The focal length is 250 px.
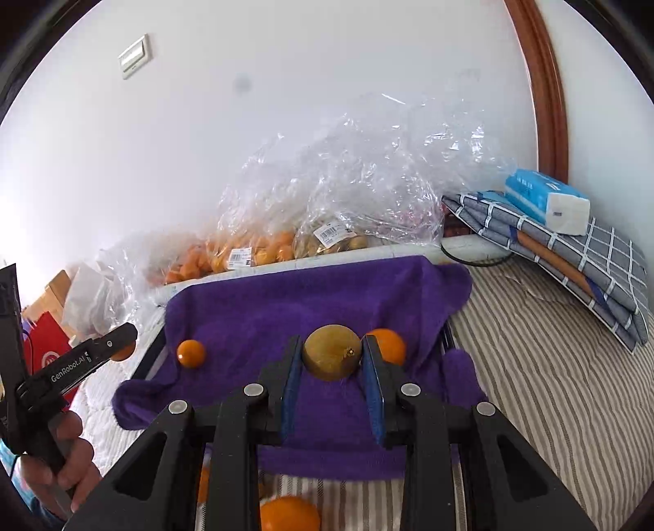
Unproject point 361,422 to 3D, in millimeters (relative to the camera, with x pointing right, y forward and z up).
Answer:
(22, 166, -108)

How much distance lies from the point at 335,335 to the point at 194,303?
28.9cm

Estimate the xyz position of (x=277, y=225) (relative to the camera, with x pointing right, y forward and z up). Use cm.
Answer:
(-9.0, 40.5, 8.7)

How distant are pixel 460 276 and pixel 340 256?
14.7 cm

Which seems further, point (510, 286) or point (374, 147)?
point (374, 147)

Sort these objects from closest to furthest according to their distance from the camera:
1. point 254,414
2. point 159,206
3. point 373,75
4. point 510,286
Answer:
1. point 254,414
2. point 510,286
3. point 373,75
4. point 159,206

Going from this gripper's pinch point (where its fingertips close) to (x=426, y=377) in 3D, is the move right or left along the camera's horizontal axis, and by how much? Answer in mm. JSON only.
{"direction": "right", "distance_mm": 73}

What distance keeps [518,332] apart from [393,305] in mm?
134

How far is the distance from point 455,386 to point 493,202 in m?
0.219

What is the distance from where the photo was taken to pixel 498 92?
303 mm

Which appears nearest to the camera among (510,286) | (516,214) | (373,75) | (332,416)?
(332,416)

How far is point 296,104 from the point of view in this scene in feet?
1.141

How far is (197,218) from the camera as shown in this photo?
1.487 feet

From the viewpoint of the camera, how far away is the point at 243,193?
1.316 feet

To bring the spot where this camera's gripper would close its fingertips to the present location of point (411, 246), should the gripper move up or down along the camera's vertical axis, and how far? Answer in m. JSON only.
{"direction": "up", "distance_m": 0.074}

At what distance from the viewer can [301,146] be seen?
0.380 m

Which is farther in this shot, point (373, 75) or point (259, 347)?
point (373, 75)

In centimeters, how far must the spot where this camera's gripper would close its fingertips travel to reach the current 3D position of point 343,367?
2.5

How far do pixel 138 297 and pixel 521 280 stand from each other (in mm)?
572

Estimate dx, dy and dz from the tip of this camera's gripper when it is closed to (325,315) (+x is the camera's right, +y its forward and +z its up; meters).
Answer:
(-0.008, 0.136, -0.003)

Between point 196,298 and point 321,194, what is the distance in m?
0.243

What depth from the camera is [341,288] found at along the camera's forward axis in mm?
286

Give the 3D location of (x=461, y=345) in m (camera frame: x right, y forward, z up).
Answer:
(0.120, 0.205, -0.062)

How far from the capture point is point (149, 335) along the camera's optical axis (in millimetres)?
326

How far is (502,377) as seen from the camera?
165mm

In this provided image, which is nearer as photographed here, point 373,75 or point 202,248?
point 373,75

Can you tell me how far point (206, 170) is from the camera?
40.5 centimetres
